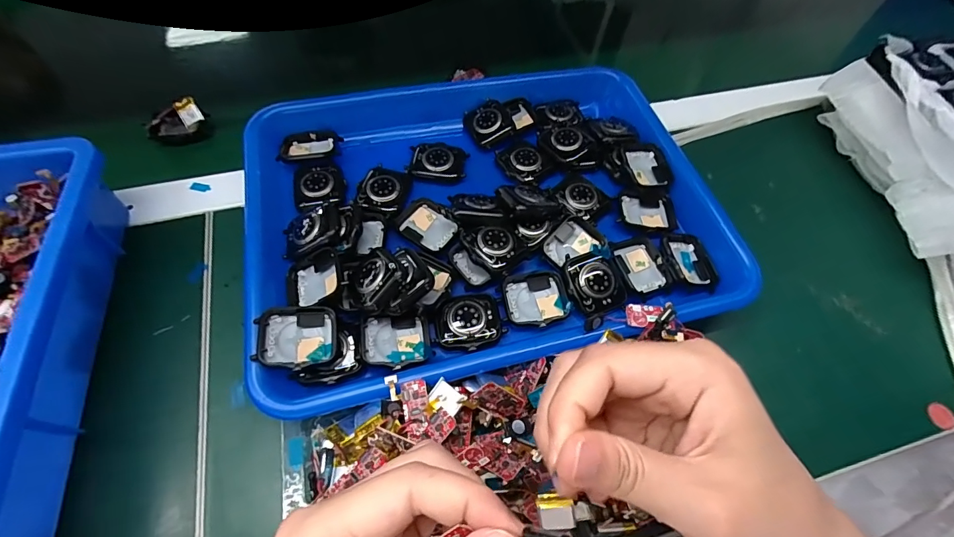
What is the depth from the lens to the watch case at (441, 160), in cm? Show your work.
Edge pixels: (407, 168), (464, 168)
Real size parallel to the image plane ≈ 4.6 cm
Size in pixels = 464 - 407 = 57 px
Focal length ≈ 420 px
Depth = focal length * real size / size in pixels = 420 * 4.6 / 57 = 33.9 cm
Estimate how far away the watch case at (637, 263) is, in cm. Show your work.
Edge pixels: (627, 240), (650, 293)
Real size parallel to the image plane ≈ 4.1 cm
Size in pixels = sqrt((650 - 627)^2 + (293 - 240)^2) = 58 px
Depth = focal length * real size / size in pixels = 420 * 4.1 / 58 = 29.7 cm
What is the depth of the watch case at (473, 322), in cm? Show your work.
Edge pixels: (434, 321), (501, 321)
Real size parallel to the image plane ≈ 4.3 cm
Size in pixels = 501 - 434 = 67 px
Depth = focal length * real size / size in pixels = 420 * 4.3 / 67 = 27.0 cm
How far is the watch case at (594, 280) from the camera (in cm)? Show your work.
Edge pixels: (583, 254), (604, 312)
Real size parallel to the image plane ≈ 4.2 cm
Size in pixels = sqrt((604 - 583)^2 + (312 - 254)^2) = 62 px
Depth = focal length * real size / size in pixels = 420 * 4.2 / 62 = 28.5 cm
